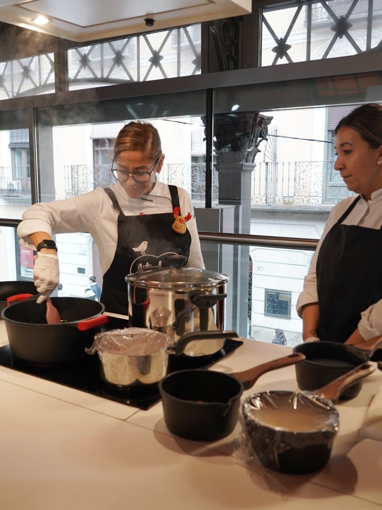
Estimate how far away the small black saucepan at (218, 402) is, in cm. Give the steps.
Edges: (159, 383), (302, 361)
Real span ≈ 26.5 cm
Apparent span = √((302 - 159)² + (383 - 361)²) = 145 px
Focal length ≈ 510 px
Depth = focal length · real span / apparent span = 510 · 26.5 / 145 = 93.2 cm
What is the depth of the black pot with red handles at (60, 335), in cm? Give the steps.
Edges: (4, 326), (106, 322)
Real span ≈ 24.3 cm
Apparent span = √((106 - 4)² + (326 - 322)²) = 102 px
Depth = focal length · real span / apparent span = 510 · 24.3 / 102 = 121.5 cm
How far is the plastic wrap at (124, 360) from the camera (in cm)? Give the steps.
Edges: (86, 351), (169, 351)
Real span ≈ 17.7 cm
Apparent span = 169 - 86 = 83 px
Depth = focal length · real span / apparent span = 510 · 17.7 / 83 = 108.8 cm
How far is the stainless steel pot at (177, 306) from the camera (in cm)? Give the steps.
Edges: (128, 311), (224, 311)
Real span ≈ 23.0 cm
Apparent span = 224 - 128 = 96 px
Depth = focal length · real span / apparent span = 510 · 23.0 / 96 = 122.2 cm
